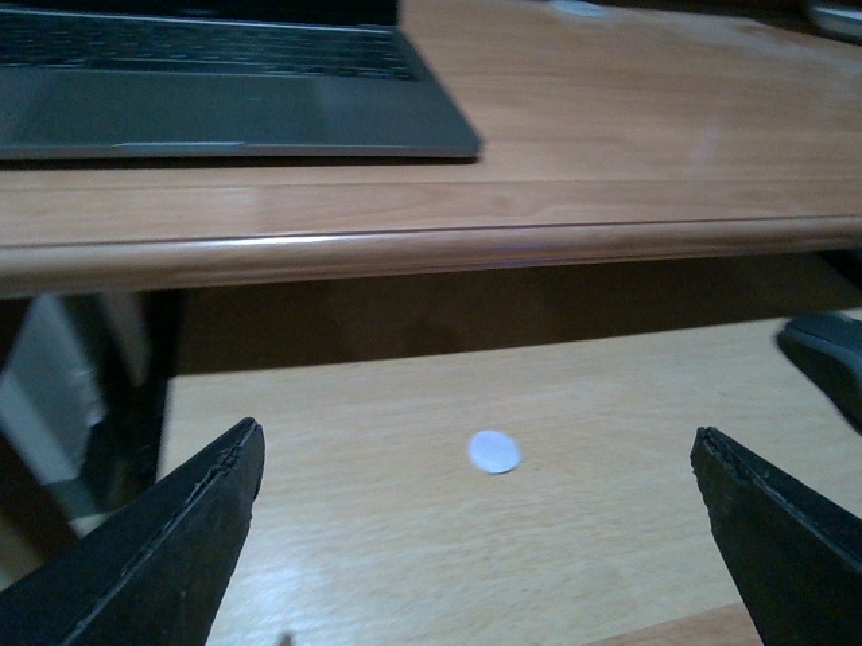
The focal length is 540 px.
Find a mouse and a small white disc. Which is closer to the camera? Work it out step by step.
Mouse: pixel (829, 361), depth ≈ 32.6 cm
Small white disc: pixel (494, 454), depth ≈ 26.5 cm
Depths: 26.5 < 32.6
Closer: small white disc
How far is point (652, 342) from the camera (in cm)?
34.3
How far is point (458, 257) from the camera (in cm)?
26.4
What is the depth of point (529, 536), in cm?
23.4
